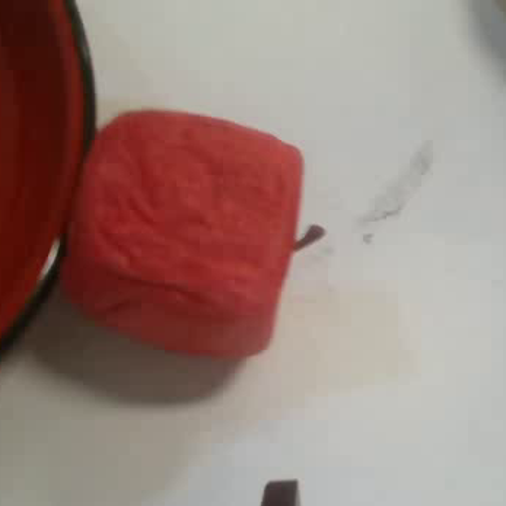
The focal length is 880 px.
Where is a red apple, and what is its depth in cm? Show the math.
Position in the image: (187, 231)
Endpoints: (158, 347), (226, 121)
Size in the image = √((226 - 158)² + (347 - 121)²) = 236 px
True size ≈ 6.8 cm
Depth = focal length · true size / size in the image = 880 · 6.8 / 236 = 25.4 cm
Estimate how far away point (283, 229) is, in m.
0.241
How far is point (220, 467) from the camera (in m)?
0.279
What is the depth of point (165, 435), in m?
0.277
